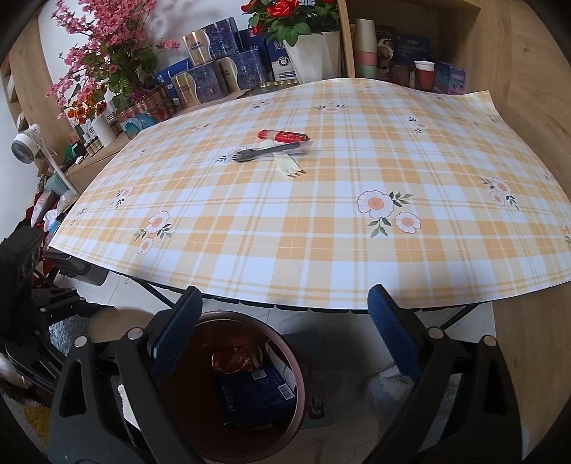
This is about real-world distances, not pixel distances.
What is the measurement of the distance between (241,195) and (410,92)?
52.6 cm

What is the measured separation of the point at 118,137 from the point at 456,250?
1.49 m

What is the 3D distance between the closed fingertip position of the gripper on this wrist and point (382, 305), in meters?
0.06

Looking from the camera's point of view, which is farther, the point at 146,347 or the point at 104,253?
the point at 104,253

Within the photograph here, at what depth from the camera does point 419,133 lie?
0.950 ft

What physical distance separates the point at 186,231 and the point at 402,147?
30.9cm

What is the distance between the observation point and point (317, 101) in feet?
1.40

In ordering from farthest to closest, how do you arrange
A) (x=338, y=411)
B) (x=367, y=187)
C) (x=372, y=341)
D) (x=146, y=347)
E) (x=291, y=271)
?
1. (x=372, y=341)
2. (x=338, y=411)
3. (x=367, y=187)
4. (x=291, y=271)
5. (x=146, y=347)

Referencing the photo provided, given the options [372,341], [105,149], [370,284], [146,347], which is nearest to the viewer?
[146,347]

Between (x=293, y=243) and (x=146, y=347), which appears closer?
(x=146, y=347)

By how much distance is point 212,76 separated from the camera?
666mm

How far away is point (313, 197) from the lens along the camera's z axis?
0.764 ft

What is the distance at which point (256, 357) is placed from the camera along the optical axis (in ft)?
1.23

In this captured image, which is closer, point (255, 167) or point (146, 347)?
point (146, 347)

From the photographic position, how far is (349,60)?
0.44m

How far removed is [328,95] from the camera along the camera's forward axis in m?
0.45

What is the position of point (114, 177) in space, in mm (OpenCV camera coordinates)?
(-428, -127, 416)

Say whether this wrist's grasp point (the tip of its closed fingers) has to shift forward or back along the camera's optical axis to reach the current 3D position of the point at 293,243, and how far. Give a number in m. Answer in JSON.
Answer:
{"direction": "forward", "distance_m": 0.071}

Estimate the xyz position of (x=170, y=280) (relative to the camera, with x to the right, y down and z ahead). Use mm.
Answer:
(-118, 53, 197)

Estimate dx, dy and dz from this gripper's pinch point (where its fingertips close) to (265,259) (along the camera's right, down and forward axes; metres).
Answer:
(-0.019, -0.009, 0.065)

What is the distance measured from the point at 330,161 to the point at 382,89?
0.39 metres

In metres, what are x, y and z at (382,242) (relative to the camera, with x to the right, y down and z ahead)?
(0.085, 0.012, 0.182)

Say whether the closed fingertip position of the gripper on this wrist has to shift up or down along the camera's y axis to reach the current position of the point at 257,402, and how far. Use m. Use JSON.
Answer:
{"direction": "down", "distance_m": 0.279}

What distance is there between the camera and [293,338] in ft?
1.96

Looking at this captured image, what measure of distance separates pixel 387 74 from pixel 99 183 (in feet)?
3.04

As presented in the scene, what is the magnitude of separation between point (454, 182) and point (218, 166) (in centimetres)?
33.0

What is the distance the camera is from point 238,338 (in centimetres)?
38.6
